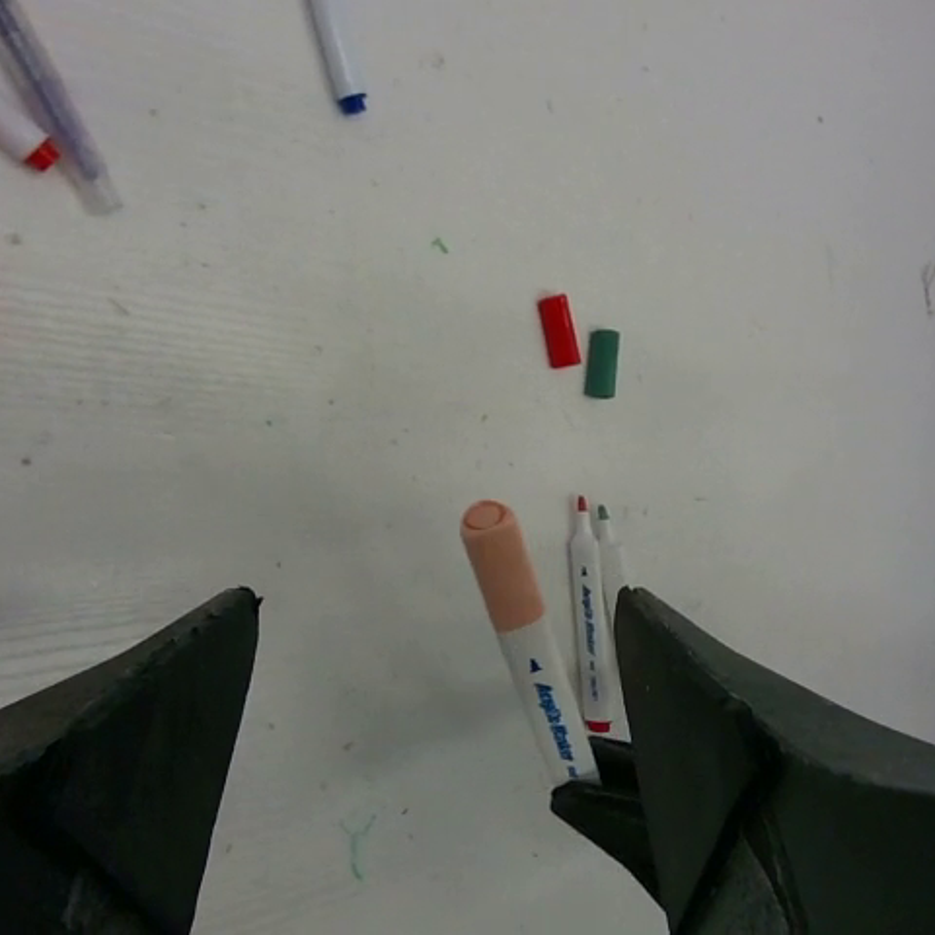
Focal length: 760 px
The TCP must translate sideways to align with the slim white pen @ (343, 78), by 39 millimetres to the left.
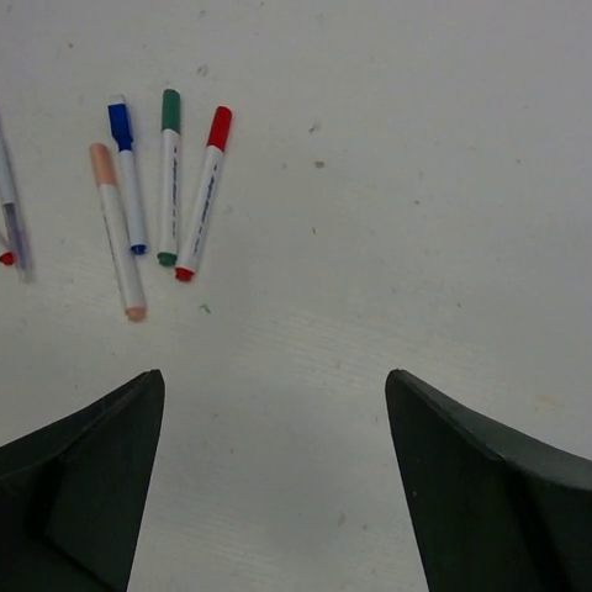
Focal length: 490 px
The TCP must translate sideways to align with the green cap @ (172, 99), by 72 millimetres to the left.
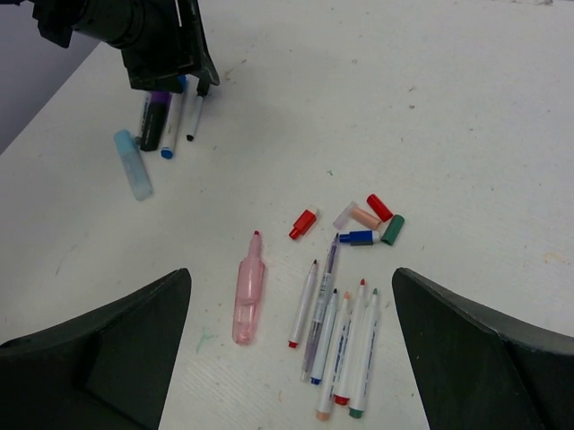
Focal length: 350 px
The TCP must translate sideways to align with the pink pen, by 41 millimetres to the left.
